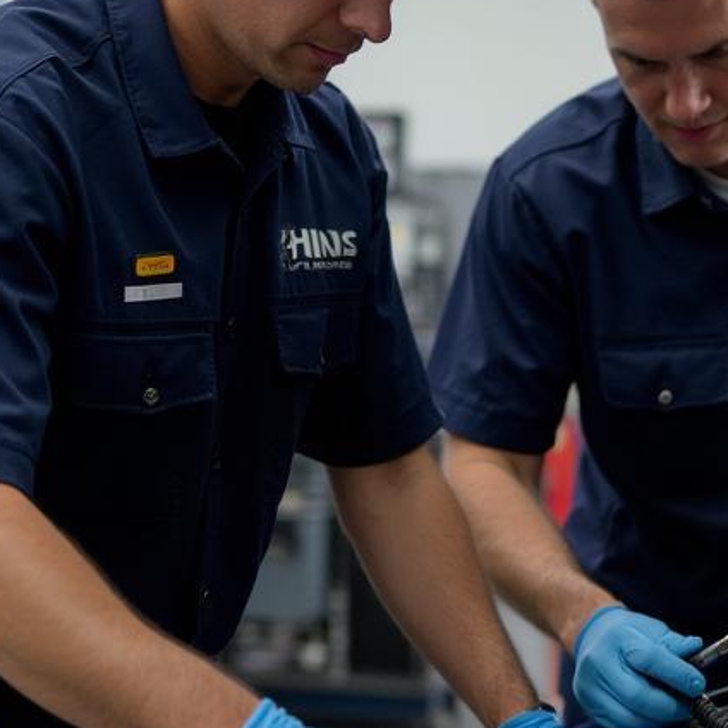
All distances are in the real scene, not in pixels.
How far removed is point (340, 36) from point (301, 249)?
234 mm

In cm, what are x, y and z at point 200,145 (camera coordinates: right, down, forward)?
(-13, -18, 152)

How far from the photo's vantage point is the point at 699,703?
5.01 feet

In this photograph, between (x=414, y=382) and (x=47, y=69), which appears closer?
(x=47, y=69)

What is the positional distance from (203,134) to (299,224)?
16cm

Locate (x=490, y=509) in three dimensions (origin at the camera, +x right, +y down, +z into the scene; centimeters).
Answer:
(14, 16, 205)

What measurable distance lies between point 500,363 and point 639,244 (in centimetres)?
21

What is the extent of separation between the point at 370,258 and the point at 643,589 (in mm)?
554

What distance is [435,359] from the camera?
219 cm

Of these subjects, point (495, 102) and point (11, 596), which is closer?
point (11, 596)

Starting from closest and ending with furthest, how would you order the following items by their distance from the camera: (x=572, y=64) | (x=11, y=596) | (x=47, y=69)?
(x=11, y=596), (x=47, y=69), (x=572, y=64)

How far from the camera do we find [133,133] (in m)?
1.49

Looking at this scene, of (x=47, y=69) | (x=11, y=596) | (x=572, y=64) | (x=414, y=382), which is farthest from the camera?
(x=572, y=64)

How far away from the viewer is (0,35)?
4.85ft

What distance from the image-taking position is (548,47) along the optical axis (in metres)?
8.16

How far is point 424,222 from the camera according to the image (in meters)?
7.84

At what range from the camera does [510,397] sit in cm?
211

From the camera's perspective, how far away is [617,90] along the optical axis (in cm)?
219

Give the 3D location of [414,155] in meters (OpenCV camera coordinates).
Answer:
(0.23, -0.94, 8.35)

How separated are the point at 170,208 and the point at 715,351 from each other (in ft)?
2.37

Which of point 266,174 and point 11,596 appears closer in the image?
point 11,596

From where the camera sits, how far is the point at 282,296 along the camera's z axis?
1607mm

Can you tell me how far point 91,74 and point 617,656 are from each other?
661 mm
